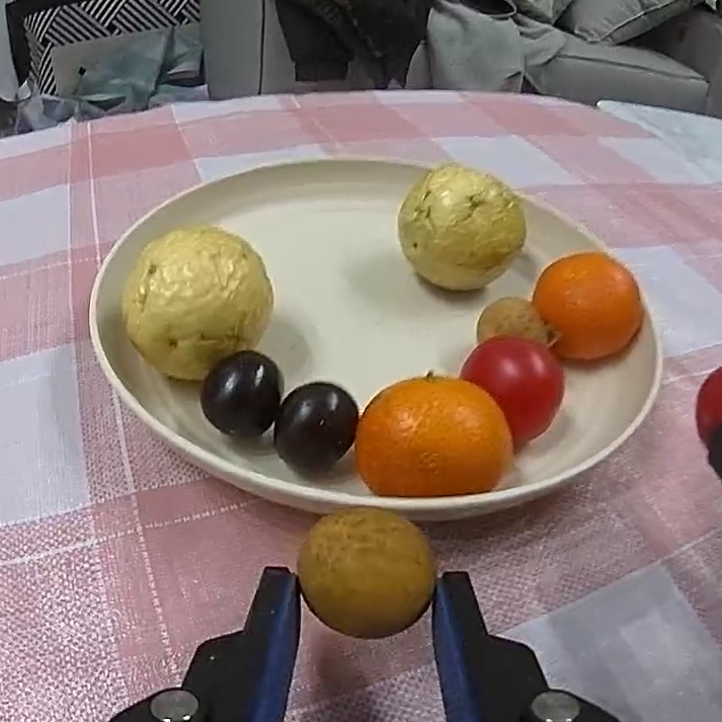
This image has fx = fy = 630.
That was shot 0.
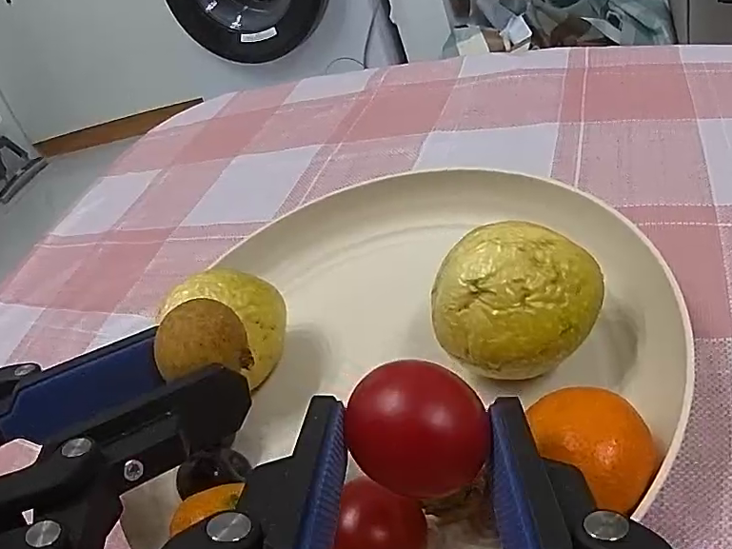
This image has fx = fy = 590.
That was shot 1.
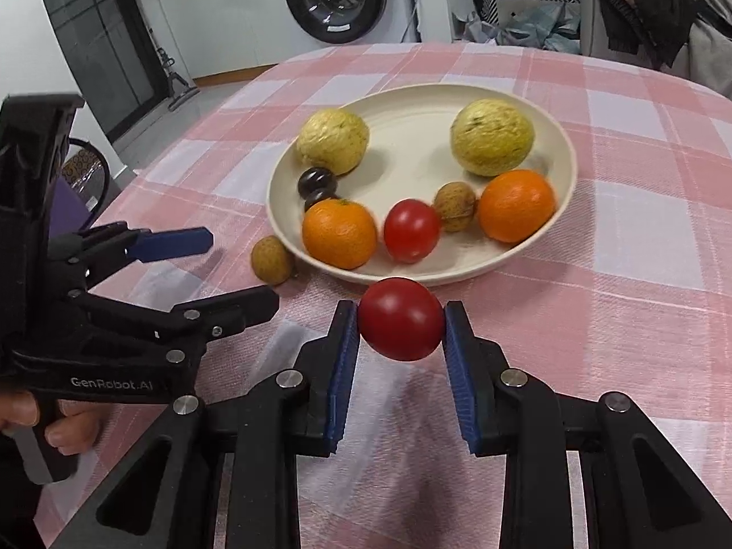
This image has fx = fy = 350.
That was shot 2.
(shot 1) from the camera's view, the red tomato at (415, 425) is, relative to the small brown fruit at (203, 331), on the right.
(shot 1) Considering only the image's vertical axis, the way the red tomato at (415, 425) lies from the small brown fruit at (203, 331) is down.
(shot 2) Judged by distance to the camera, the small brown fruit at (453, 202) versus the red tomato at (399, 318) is farther.
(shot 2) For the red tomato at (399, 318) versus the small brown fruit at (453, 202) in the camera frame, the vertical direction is down.
